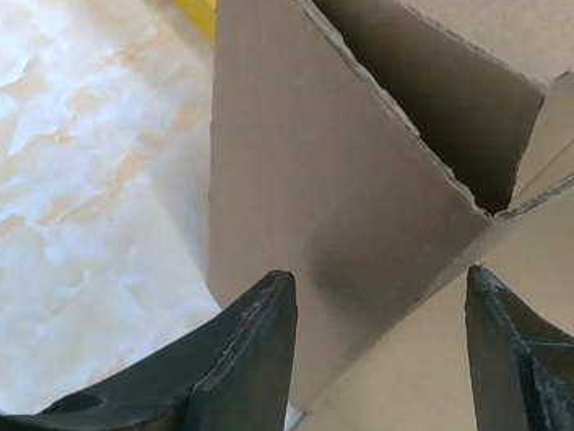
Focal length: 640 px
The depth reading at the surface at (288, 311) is 13.9 centimeters.
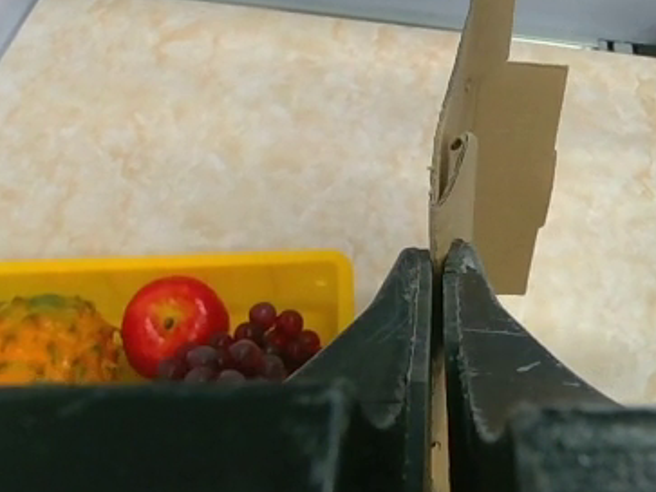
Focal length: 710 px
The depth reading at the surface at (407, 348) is 9.2 centimeters.
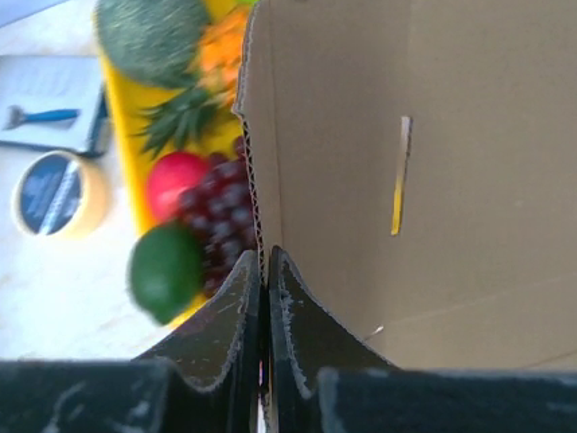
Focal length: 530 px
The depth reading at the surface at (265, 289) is 11.6 centimeters.
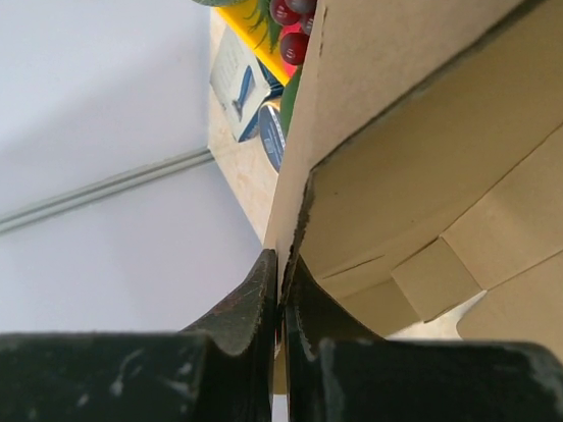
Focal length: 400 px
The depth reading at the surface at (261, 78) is 47.2 centimeters.
